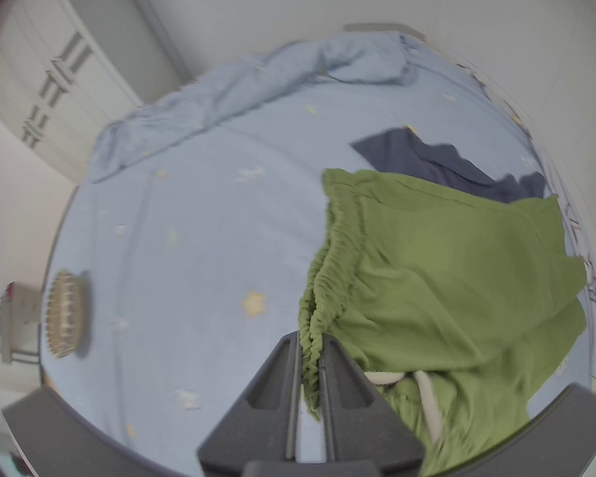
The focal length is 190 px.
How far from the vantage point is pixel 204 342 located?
24.9cm

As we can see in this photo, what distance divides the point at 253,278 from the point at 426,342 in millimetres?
227

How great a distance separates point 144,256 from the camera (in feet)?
1.126

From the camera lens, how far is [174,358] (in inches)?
9.78

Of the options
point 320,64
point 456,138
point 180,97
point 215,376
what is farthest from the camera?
point 180,97

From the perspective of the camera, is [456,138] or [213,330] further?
[456,138]

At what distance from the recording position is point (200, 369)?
23.4 centimetres

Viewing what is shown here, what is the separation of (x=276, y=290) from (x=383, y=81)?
1.844 feet

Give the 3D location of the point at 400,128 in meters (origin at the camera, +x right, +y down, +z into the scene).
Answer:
(0.187, -0.203, 0.294)

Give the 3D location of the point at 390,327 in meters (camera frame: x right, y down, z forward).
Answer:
(0.076, 0.073, 0.138)

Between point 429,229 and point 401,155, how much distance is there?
0.517 ft

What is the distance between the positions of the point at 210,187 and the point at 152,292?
233 mm

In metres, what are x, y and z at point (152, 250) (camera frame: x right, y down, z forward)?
(-0.304, 0.024, 0.343)

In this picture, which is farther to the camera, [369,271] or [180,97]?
[180,97]

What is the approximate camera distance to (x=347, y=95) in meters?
0.400

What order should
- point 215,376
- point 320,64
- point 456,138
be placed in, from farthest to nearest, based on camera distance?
point 320,64
point 456,138
point 215,376

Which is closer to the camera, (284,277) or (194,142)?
(284,277)

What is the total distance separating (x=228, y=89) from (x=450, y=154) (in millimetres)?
561

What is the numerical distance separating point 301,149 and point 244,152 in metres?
0.127

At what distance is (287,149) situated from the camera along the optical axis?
0.357 m

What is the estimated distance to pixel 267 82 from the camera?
0.424 m

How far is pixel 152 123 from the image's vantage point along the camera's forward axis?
507 millimetres

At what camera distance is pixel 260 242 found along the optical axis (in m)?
0.291
